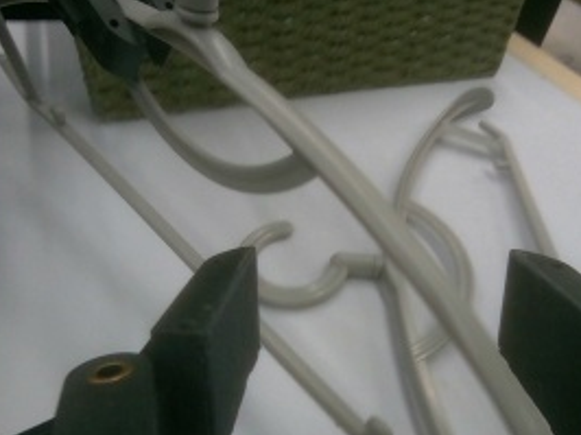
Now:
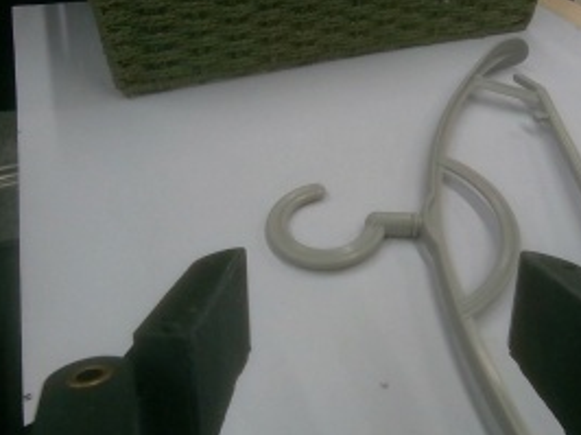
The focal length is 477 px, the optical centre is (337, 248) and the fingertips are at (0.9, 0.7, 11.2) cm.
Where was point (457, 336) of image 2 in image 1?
[409, 377]
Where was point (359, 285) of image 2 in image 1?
[320, 324]
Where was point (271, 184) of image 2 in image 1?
[242, 219]
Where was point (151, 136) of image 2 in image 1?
[126, 164]
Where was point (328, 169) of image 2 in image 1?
[297, 207]
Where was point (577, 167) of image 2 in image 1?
[532, 215]
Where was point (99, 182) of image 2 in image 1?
[71, 208]
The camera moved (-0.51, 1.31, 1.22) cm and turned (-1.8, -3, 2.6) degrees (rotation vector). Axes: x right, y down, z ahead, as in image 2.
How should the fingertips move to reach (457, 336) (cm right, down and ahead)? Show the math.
Same point in image 1: (409, 377)
Lens distortion: small
With the camera's turn undone = (409, 377) rotated by (1.8, 3, -2.6) degrees = (440, 358)
Parallax in y = 358 - 336 = 22 px
Pixels from centre = 358 - 248 = 110 px
Depth = (focal length * move down - pixels from centre * move ahead) / parallax = (477 * 1.31 - 110 * 1.22) / 22 = (624.87 - 134.2) / 22 = 490.67 / 22 = 22.3 cm
Right of the camera = (x - centre x) * depth / focal length = (457 - 337) * 22.3 / 477 = 5.6 cm
Down from the camera = (y - centre y) * depth / focal length = (336 - 248) * 22.3 / 477 = 4.1 cm
Offset = (right, down, depth) - fingertips = (5.6, 4.1, 22.3) - (0.9, 0.7, 11.2) = (4.7, 3.4, 11.1) cm
Between the fingers? no
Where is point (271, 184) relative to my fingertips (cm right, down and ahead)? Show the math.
Same point in image 1: (242, 219)
Lens distortion: small
With the camera's turn undone = (242, 219) rotated by (1.8, 3, -2.6) degrees = (266, 208)
Parallax in y = 208 - 184 = 24 px
Pixels from centre = 208 - 248 = -40 px
Depth = (focal length * move down - pixels from centre * move ahead) / parallax = (477 * 1.31 - (-40) * 1.22) / 24 = (624.87 - (-48.8)) / 24 = 673.67 / 24 = 28.1 cm
Right of the camera = (x - centre x) * depth / focal length = (271 - 337) * 28.1 / 477 = -3.9 cm
Down from the camera = (y - centre y) * depth / focal length = (184 - 248) * 28.1 / 477 = -3.8 cm
Offset = (right, down, depth) - fingertips = (-3.9, -3.8, 28.1) - (0.9, 0.7, 11.2) = (-4.8, -4.5, 16.9) cm
Between the fingers? no
